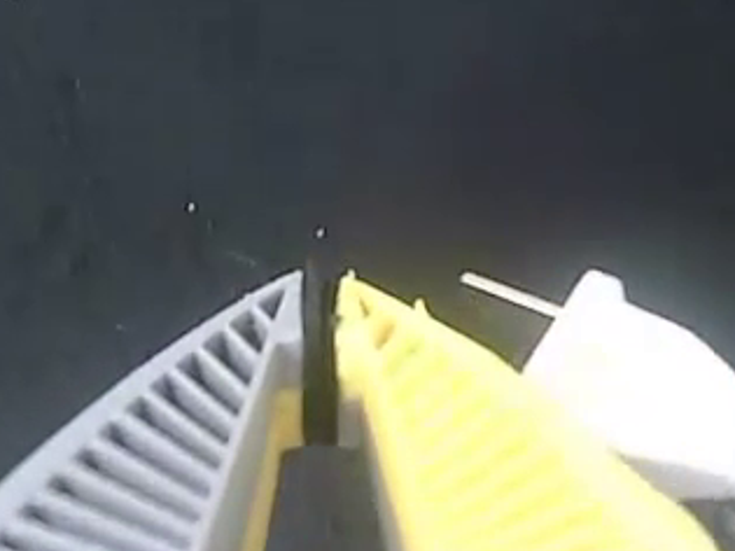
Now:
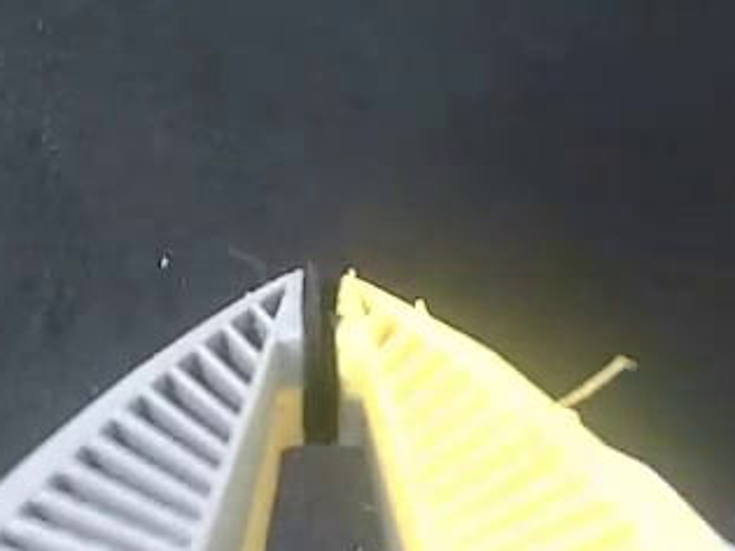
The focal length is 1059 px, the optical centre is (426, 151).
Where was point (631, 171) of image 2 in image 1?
[650, 139]
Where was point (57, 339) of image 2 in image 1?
[82, 278]
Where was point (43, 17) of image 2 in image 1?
out of view
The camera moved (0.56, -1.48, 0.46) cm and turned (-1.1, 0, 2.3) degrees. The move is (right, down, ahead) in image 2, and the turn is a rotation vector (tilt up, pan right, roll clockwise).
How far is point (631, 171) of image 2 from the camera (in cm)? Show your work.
Match in image 1: (650, 139)
Lens distortion: small
Without the rotation = (650, 139) rotated by (1.1, 0, -2.3) degrees = (649, 110)
Disparity in y = 110 - 171 = -61 px
Pixels from centre = 110 - 151 = -41 px
Depth = (focal length * move down - pixels from centre * move ahead) / disparity = (1059 * (-1.48) - (-41) * 0.46) / (-61) = (-1567.32 - (-18.86)) / (-61) = -1548.46 / (-61) = 25.4 cm
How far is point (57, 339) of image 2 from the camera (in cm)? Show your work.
Match in image 1: (82, 278)
Lens distortion: small
Without the rotation = (82, 278) rotated by (1.1, 0, -2.3) degrees = (88, 271)
Disparity in y = 271 - 339 = -68 px
Pixels from centre = 271 - 151 = 120 px
Depth = (focal length * move down - pixels from centre * move ahead) / disparity = (1059 * (-1.48) - 120 * 0.46) / (-68) = (-1567.32 - 55.2) / (-68) = -1622.52 / (-68) = 23.9 cm
